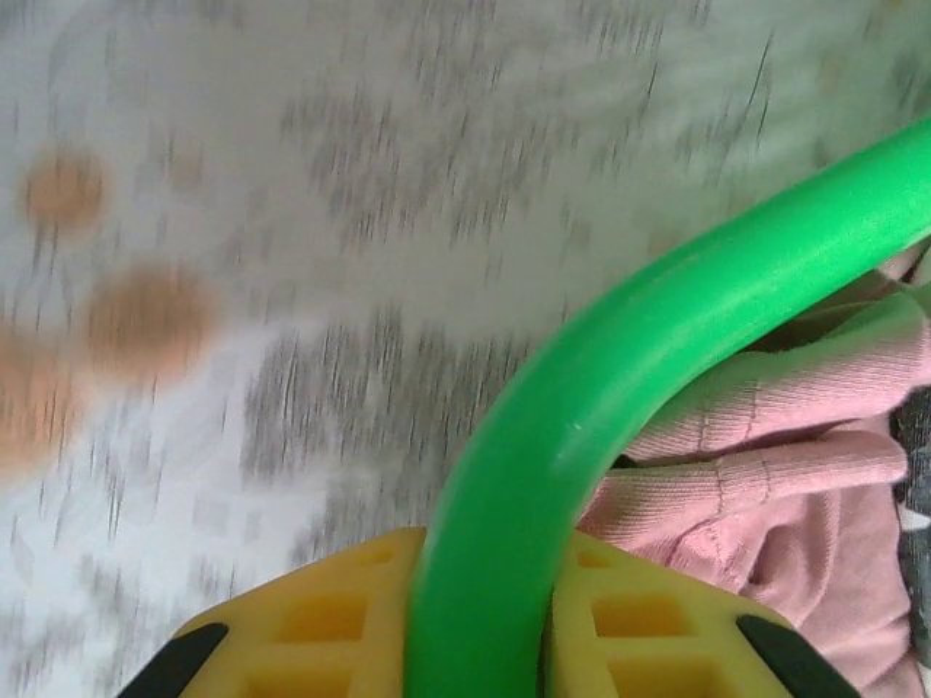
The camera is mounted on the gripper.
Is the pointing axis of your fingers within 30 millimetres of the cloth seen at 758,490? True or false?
False.

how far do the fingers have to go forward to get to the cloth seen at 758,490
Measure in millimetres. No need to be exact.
34

